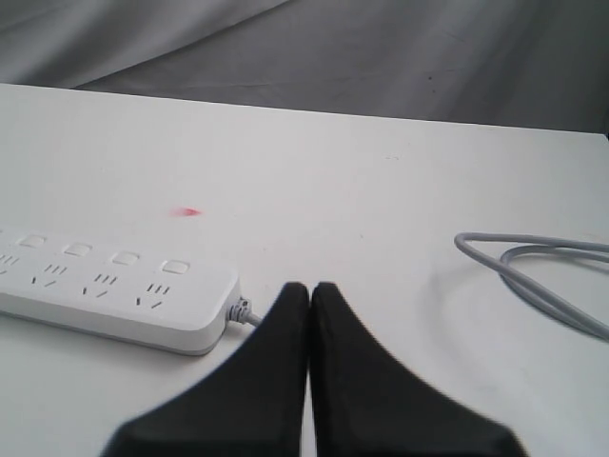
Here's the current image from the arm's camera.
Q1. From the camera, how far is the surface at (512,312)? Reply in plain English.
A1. The surface at (512,312) sits about 0.361 meters away.

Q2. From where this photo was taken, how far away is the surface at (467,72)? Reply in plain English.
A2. Approximately 1.154 meters.

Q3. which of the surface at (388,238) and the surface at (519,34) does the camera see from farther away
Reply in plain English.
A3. The surface at (519,34) is more distant.

